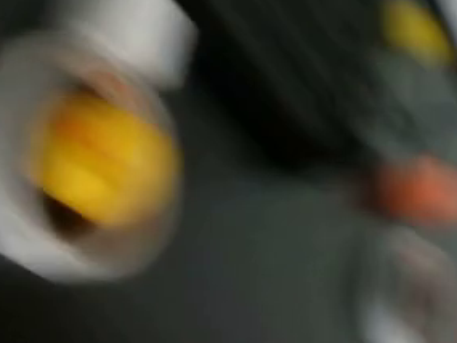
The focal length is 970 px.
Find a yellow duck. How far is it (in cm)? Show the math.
Location: (103, 157)
Edge pixels: (73, 210), (136, 114)
Apparent size = √((136 - 73)² + (210 - 114)²) = 115 px
Physical size ≈ 5.0 cm
Distance = focal length · physical size / apparent size = 970 · 5.0 / 115 = 42.2 cm
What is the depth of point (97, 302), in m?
0.43
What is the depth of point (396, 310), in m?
0.74
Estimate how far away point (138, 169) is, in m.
0.43
